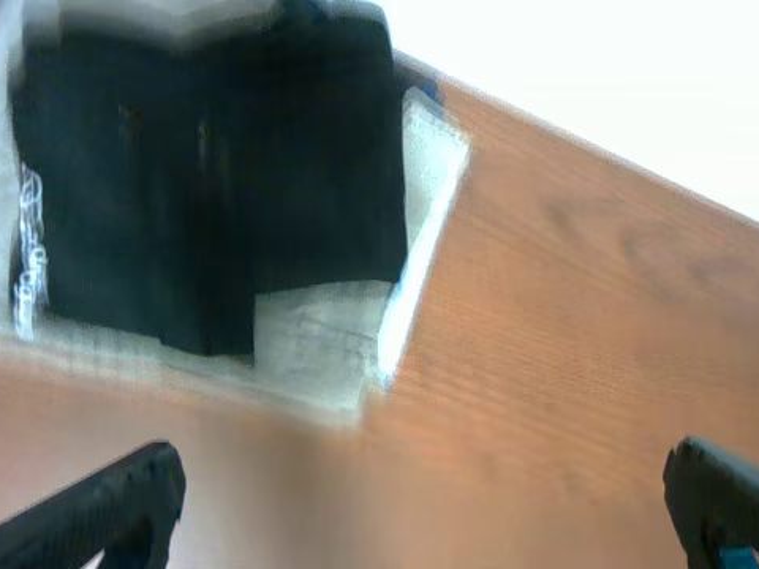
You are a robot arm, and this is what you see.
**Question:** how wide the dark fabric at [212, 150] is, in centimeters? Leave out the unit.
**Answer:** 19.8

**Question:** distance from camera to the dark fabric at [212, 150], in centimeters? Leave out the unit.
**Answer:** 27.9

